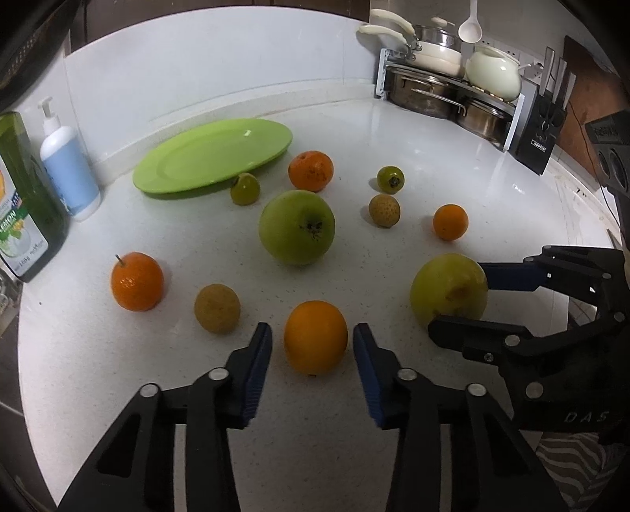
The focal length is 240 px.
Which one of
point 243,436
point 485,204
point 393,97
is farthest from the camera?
point 393,97

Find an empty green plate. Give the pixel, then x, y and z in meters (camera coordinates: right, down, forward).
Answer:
(213, 154), at (-0.132, -0.151, 0.280)

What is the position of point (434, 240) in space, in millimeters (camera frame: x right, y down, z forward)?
(106, -23, 190)

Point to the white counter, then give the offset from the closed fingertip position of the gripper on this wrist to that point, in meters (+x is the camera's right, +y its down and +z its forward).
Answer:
(453, 156), offset (0.234, -0.218, 0.191)

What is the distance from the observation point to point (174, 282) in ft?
0.516

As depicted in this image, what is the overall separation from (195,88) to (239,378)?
1.439ft

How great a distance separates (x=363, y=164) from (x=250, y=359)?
25.9cm

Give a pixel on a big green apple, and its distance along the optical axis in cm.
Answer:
[297,226], 13.8 cm

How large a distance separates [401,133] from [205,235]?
372 millimetres

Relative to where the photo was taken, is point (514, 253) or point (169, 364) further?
point (514, 253)

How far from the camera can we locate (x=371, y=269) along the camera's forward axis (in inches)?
6.60

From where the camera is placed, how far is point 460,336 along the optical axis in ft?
0.322

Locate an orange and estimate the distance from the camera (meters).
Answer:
(315,339), 0.106 meters

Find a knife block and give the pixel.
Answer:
(541, 130)

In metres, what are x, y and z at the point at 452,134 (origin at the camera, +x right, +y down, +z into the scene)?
(0.314, -0.298, 0.415)

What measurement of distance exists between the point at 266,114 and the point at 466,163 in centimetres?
38.3

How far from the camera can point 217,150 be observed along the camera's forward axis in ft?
0.953

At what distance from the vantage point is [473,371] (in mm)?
117

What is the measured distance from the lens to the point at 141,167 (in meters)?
0.247

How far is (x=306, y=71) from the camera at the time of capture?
0.406 meters

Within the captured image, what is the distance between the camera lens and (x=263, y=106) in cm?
39.1

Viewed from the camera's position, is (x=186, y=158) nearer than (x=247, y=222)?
No
